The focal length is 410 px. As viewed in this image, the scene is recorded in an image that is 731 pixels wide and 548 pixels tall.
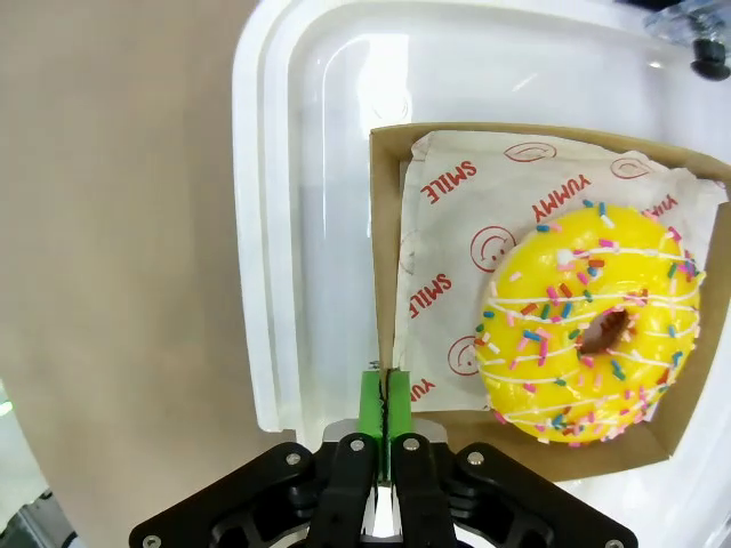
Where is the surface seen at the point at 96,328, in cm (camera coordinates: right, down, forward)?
(-14.8, 2.4, 19.4)

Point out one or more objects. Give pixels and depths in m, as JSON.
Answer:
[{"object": "glossy white serving tray", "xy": [297, 228], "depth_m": 0.147}, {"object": "printed paper liner", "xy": [457, 217], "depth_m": 0.135}]

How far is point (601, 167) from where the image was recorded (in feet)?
0.408

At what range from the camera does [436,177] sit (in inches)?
5.22

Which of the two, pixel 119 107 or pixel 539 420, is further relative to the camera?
pixel 119 107

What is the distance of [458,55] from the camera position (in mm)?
126

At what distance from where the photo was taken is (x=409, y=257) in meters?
0.149

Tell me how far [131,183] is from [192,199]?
0.034 metres

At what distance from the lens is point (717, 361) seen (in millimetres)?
154

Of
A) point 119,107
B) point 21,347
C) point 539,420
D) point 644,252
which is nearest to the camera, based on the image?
point 644,252

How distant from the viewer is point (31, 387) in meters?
0.220

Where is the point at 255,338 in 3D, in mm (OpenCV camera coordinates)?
(-42, 21, 152)

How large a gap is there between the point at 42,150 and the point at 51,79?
0.039 m

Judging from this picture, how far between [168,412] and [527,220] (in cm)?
20.3

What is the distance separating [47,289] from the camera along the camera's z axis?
0.191m

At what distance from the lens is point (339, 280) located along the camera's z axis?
0.529ft

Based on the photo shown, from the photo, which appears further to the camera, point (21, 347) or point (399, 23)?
point (21, 347)

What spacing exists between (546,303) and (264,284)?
95 mm
